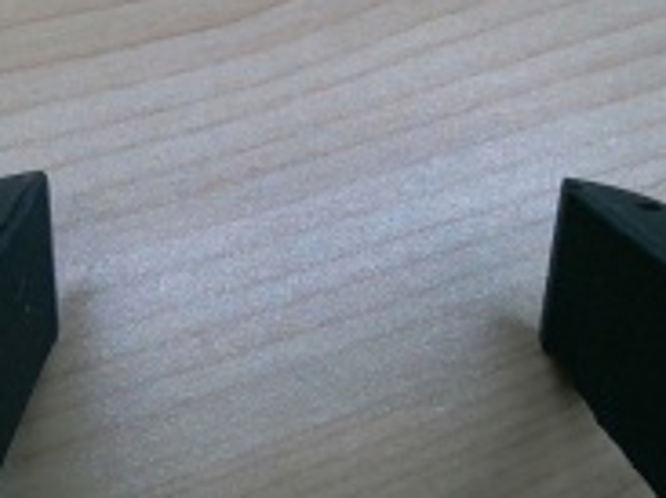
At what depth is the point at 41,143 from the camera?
118mm

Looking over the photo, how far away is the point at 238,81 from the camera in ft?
0.417

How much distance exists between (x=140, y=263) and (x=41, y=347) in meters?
0.021

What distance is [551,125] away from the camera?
132 mm

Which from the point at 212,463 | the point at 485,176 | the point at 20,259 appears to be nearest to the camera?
the point at 20,259

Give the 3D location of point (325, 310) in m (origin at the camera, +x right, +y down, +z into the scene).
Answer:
(-0.001, 0.009, 0.113)

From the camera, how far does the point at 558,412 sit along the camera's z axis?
11.2cm

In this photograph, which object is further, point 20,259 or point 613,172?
point 613,172

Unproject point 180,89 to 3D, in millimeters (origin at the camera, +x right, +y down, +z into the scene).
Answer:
(-25, -26, 125)

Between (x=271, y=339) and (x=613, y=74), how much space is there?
0.074 m

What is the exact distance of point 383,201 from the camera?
12.2 cm

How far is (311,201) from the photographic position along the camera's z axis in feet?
0.394

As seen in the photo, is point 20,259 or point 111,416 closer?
point 20,259

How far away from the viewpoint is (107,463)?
0.100m

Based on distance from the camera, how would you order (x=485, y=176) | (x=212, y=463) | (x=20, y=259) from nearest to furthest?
1. (x=20, y=259)
2. (x=212, y=463)
3. (x=485, y=176)

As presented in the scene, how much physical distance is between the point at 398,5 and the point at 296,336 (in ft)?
0.207

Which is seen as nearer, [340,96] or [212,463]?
[212,463]

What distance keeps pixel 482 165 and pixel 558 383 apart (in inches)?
1.36

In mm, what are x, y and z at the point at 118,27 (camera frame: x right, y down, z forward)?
(-36, -38, 128)

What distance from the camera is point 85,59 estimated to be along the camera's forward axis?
0.410ft

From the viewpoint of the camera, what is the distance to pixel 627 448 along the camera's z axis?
0.280ft

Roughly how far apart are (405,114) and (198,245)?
0.040 metres

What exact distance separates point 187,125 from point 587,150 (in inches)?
2.50
